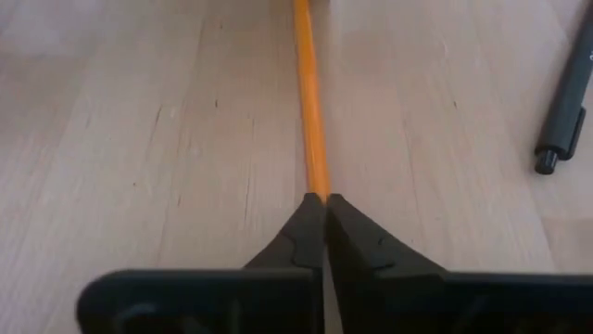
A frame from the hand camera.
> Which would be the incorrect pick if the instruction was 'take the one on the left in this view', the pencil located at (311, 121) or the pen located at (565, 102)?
the pen
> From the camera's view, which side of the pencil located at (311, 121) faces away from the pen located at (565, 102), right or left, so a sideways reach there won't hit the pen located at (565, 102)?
left
